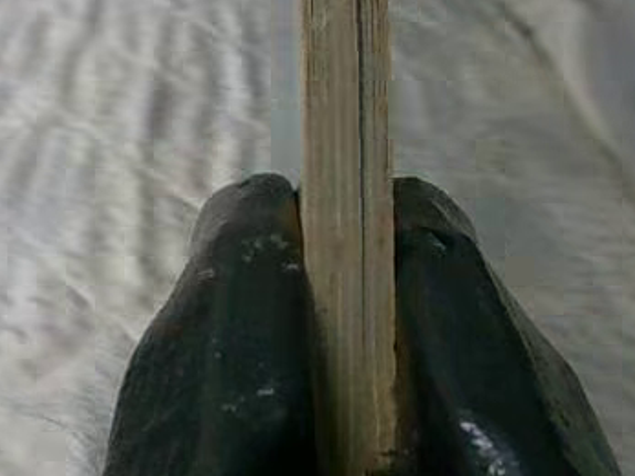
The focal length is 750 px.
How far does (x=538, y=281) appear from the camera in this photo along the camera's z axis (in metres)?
0.455

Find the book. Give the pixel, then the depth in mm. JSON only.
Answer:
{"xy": [332, 61], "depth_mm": 65}

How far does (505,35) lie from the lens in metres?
0.726

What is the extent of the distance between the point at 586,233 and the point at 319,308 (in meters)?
0.465

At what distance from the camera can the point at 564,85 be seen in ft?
2.086

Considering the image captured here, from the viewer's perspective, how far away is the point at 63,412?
0.338m

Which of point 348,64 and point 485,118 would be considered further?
point 485,118

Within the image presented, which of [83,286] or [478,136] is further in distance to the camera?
[478,136]

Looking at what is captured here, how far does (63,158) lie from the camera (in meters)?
0.482

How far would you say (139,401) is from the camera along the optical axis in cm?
6.2

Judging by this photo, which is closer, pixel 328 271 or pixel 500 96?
pixel 328 271

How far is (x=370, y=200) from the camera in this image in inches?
2.58

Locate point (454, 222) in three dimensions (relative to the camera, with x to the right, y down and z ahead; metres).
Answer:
(0.014, -0.002, 0.076)

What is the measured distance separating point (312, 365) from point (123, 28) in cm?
62.9

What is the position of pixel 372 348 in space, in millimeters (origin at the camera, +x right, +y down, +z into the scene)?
(5, 9, 66)

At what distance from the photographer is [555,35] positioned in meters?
0.641

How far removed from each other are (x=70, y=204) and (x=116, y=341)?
0.379ft

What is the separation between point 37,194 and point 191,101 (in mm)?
153
